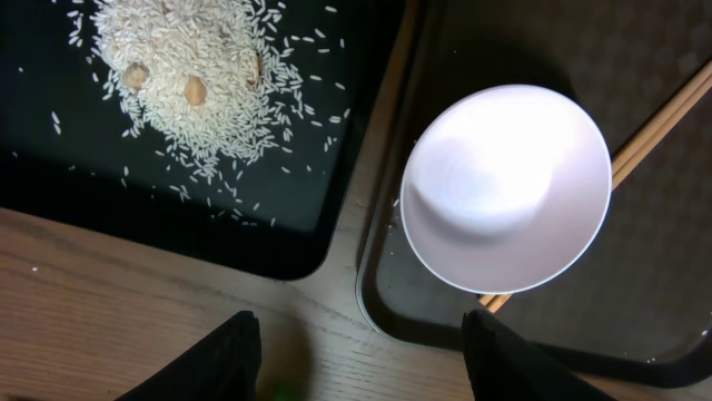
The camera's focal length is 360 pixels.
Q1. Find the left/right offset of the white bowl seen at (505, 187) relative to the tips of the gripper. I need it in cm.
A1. Looks like 9.8 cm to the right.

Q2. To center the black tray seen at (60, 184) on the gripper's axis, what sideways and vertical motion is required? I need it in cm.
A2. It's 19.5 cm to the left and 2.1 cm down in the gripper's frame.

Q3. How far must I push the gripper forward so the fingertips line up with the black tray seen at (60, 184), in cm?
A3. It's 14.4 cm.

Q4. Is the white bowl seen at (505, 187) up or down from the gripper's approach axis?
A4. In the gripper's frame, pointing straight at the white bowl seen at (505, 187) requires the gripper to move down.

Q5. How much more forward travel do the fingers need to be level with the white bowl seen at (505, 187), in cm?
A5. Approximately 14.9 cm.

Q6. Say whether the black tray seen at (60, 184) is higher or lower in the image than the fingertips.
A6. In the image, the black tray seen at (60, 184) appears higher than the fingertips.

